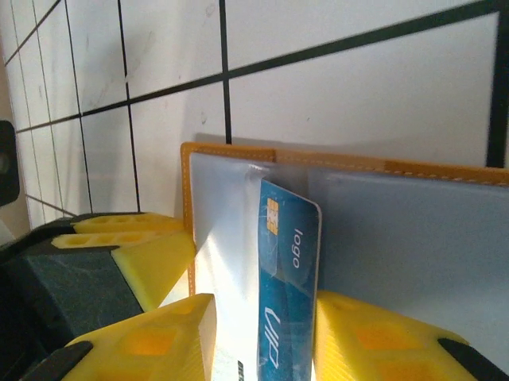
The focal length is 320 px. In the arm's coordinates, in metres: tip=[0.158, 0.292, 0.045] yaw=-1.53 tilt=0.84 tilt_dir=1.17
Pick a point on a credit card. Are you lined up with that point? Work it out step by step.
Credit card: at (287, 262)
Going straight down, the gripper lands at: (288, 295)
Gap right in the image ≈ -0.002 m
Gap up in the image ≈ 0.011 m
Image right, in the arm's axes = (cos(yaw), sin(yaw)) = (cos(-1.53), sin(-1.53)) = (0.041, -0.999)
Image up, in the arm's axes = (-sin(yaw), cos(yaw)) = (0.999, 0.041)
Move = gap right × image right + gap up × image up = -0.002 × (0.041, -0.999) + 0.011 × (0.999, 0.041) = (0.011, 0.002) m
Target = tip + move = (0.158, 0.292) + (0.011, 0.002) = (0.169, 0.294) m
Length of the move = √(0.011² + 0.002²) = 0.011 m
Lined up (within 0.02 m)? 0.011 < 0.02, so yes
